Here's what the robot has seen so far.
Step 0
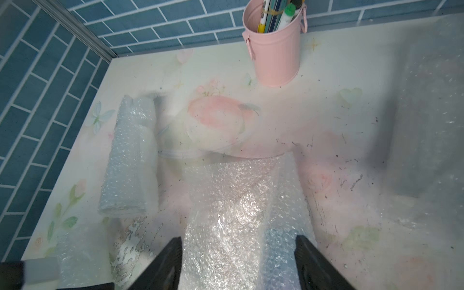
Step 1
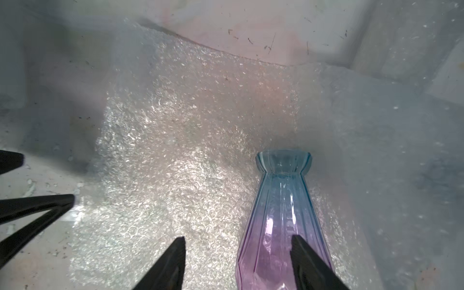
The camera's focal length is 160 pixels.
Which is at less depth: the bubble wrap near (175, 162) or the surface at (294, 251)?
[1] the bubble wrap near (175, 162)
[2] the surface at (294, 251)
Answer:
2
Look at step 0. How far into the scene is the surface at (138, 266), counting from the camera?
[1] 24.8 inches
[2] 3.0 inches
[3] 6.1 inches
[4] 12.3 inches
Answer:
4
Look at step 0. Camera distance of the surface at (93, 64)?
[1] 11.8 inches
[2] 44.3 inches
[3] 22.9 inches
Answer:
3
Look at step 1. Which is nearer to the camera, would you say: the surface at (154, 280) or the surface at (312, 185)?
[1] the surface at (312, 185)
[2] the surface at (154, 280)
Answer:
2
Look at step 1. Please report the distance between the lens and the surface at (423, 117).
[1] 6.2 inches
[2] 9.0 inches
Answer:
2
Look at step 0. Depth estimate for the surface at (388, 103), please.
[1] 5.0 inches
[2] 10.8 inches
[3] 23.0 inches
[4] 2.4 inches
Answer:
2
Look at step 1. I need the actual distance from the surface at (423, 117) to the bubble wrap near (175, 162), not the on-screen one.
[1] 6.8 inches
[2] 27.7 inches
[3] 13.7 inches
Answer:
3
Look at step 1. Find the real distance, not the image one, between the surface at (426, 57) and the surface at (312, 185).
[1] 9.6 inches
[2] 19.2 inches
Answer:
1
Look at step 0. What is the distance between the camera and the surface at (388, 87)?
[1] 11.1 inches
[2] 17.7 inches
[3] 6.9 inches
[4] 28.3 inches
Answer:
1
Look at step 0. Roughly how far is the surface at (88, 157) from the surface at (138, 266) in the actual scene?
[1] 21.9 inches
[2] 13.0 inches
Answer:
2
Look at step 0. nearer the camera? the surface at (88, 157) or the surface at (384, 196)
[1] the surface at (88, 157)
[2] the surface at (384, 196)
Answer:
2
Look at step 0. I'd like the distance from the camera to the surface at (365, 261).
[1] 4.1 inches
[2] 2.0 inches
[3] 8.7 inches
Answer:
3
